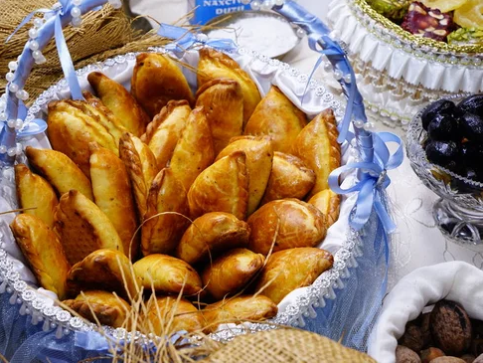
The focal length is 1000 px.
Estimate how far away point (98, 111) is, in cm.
95.7
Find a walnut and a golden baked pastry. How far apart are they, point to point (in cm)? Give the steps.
Walnut: at (450, 327), depth ≈ 85.0 cm
Golden baked pastry: at (114, 195), depth ≈ 88.3 cm
Offset across the image ≈ 30.8 cm
Depth offset = 88.3 − 85.0 = 3.3 cm
Total distance = √(offset across the image² + depth offset²) = √(30.8² + 3.3²) = 31.0 cm
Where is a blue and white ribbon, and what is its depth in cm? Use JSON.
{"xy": [371, 180], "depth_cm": 86.6}
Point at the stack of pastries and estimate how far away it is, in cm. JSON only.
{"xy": [178, 198], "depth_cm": 87.4}
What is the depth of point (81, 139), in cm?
93.4
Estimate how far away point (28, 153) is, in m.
0.915
